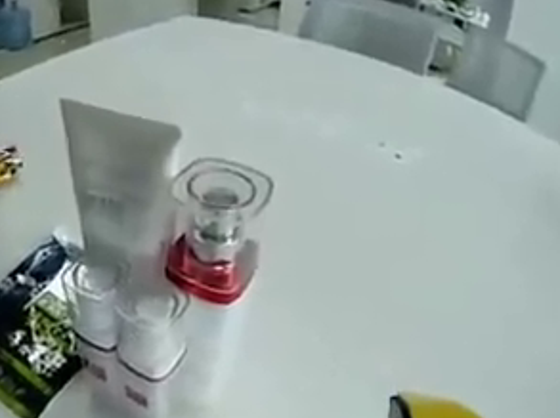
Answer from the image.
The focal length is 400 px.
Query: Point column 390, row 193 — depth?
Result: 19.8 in
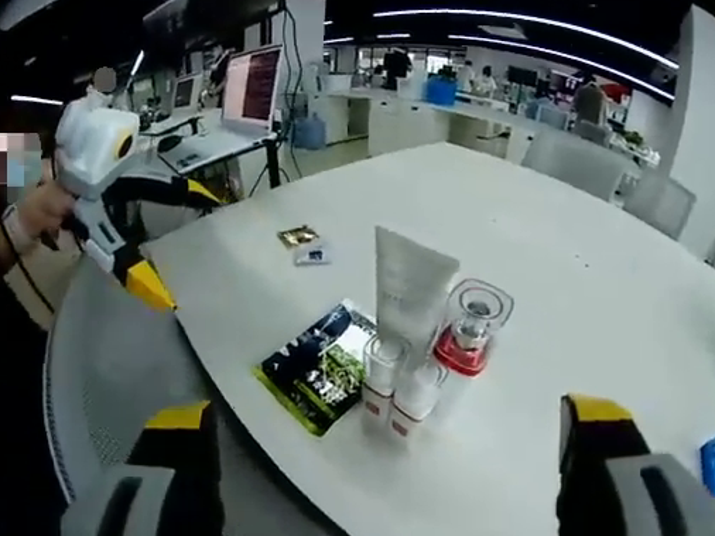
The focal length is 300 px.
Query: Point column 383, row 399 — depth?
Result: 8.2 in
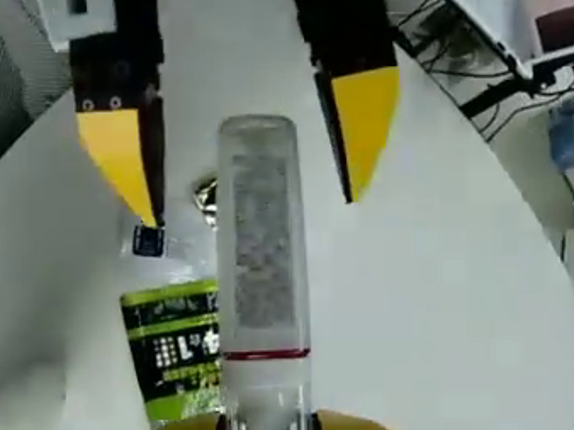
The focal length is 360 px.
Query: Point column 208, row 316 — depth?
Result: 9.9 in
